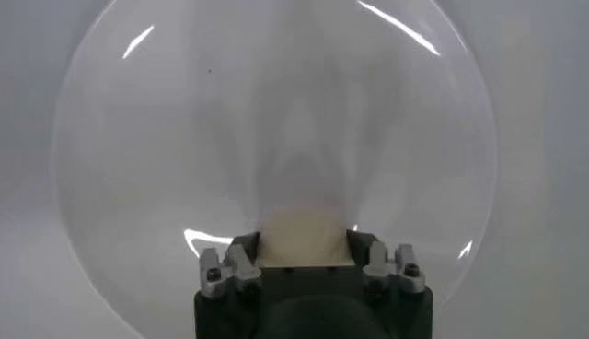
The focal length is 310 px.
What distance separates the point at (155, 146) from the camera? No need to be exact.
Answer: Looks like 23 centimeters.
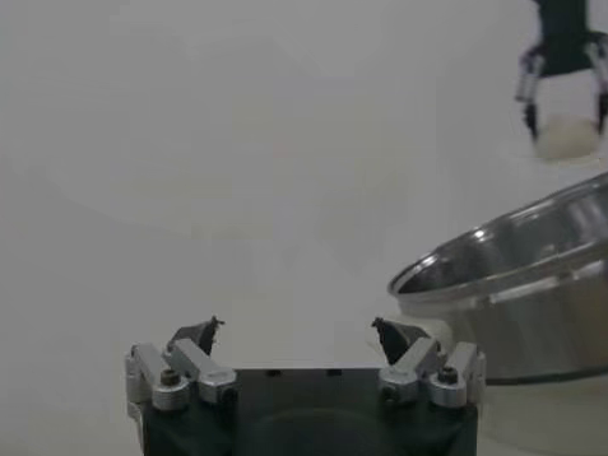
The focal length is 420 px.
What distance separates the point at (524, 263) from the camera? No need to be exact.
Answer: Looks like 49 centimeters.
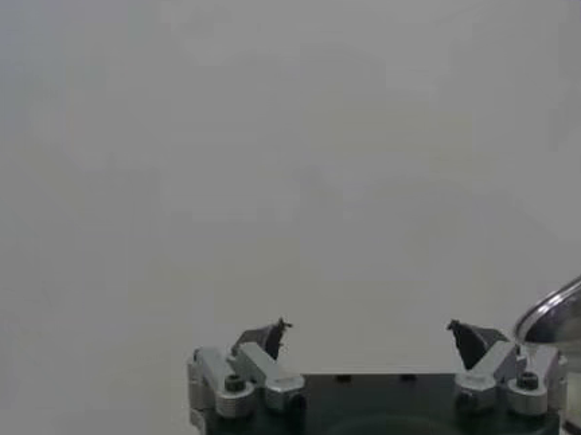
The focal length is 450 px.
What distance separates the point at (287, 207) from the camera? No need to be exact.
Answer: Looks like 63 centimeters.
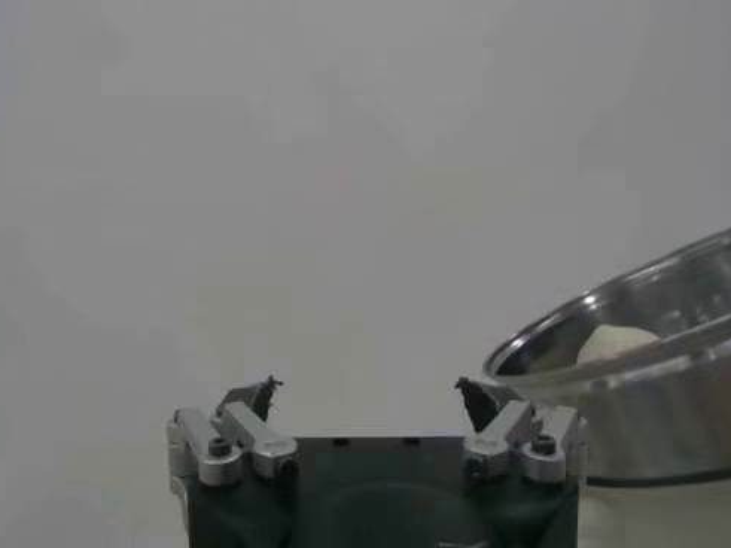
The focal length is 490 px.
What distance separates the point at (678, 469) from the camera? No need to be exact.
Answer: Looks like 26 centimeters.
